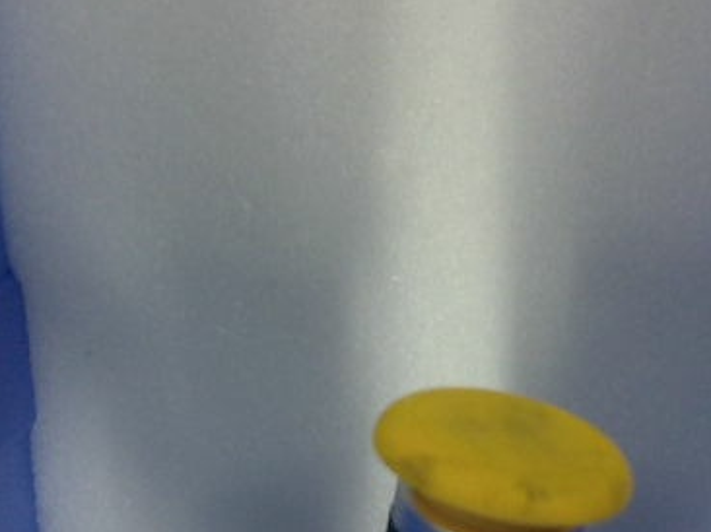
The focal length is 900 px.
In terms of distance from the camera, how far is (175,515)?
0.20 meters

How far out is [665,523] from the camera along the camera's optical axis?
202 mm

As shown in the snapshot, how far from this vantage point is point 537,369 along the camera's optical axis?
0.638 ft

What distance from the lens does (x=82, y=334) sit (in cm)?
19.5

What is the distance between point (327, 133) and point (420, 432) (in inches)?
2.65

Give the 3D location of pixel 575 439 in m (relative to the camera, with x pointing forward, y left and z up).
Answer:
(0.150, -0.037, -0.029)

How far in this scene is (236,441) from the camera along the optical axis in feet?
0.66

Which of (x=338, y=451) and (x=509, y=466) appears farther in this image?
(x=338, y=451)

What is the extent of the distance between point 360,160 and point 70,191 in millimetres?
60

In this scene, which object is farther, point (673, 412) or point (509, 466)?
point (673, 412)

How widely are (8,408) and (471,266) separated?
0.10 m

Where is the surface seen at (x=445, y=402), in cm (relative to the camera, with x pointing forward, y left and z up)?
(15.8, -1.6, -2.4)

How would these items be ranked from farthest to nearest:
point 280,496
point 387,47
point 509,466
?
point 280,496
point 387,47
point 509,466

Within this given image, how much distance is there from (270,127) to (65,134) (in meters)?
0.04

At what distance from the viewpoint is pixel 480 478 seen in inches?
5.42

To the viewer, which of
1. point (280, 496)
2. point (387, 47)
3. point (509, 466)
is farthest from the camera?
point (280, 496)

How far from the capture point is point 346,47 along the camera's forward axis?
0.18 metres

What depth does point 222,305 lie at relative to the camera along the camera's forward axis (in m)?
0.19

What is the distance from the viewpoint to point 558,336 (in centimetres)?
19.3

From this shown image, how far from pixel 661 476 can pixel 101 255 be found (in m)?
0.13

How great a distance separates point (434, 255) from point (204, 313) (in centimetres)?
5.0

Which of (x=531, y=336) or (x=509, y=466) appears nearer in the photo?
(x=509, y=466)

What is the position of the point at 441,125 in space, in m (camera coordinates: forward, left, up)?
(0.184, -0.017, 0.028)
